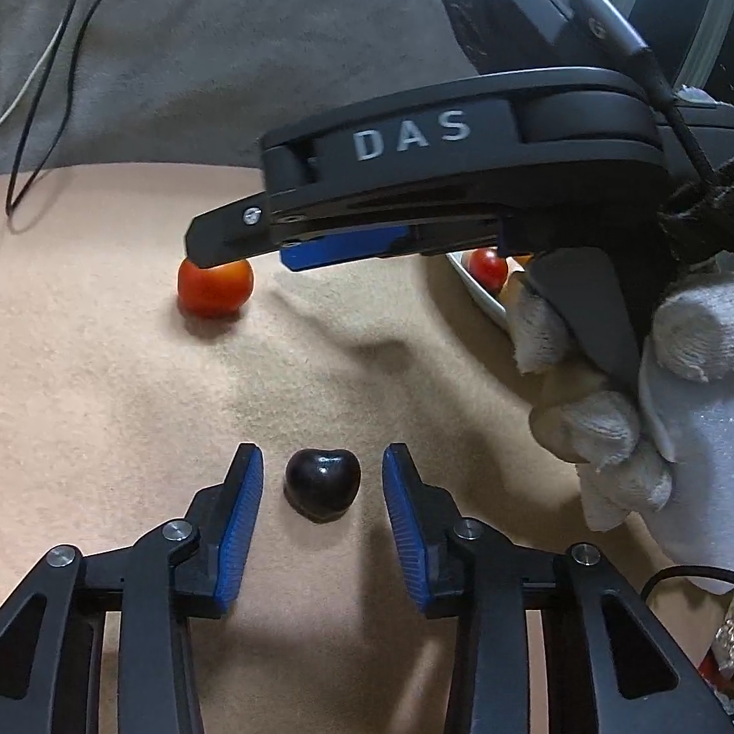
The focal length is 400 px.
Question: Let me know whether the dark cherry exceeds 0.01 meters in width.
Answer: yes

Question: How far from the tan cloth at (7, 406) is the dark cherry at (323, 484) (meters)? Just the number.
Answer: 0.119

